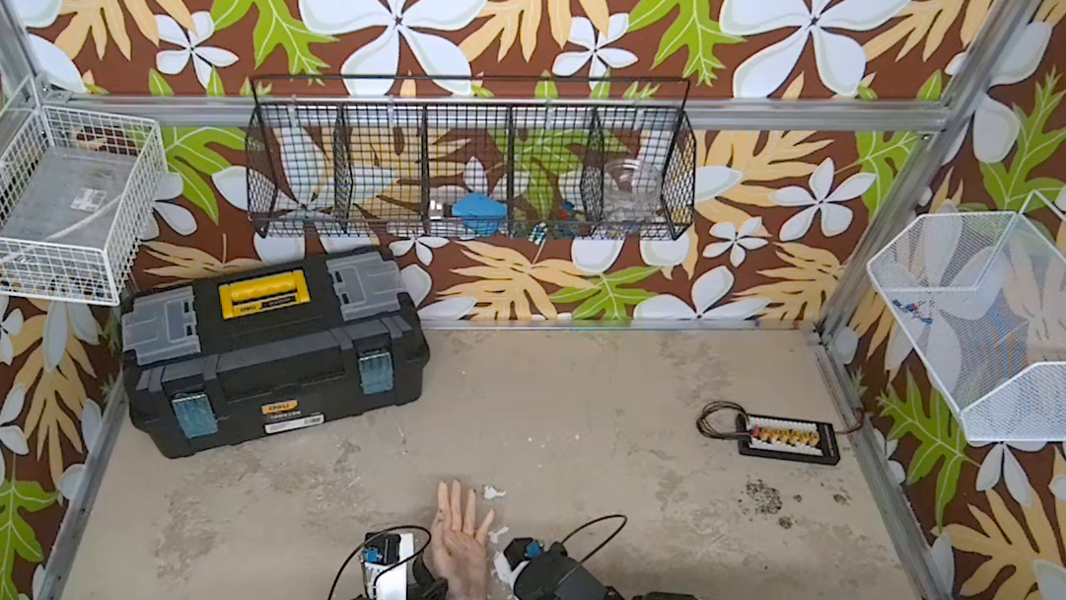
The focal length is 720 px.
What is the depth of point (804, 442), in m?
1.070
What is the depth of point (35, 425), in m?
0.969
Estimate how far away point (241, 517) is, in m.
1.008
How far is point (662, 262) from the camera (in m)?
1.172
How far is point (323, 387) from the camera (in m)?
1.006
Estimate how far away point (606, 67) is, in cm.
92.1
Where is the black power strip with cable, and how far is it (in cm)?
(789, 439), 107.0 cm
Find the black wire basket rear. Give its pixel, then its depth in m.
(386, 158), 0.992 m
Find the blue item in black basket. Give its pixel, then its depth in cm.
(482, 215), 95.8 cm
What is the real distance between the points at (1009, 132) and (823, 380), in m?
0.436
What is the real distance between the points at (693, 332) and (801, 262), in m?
0.198
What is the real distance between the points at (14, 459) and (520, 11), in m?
0.835
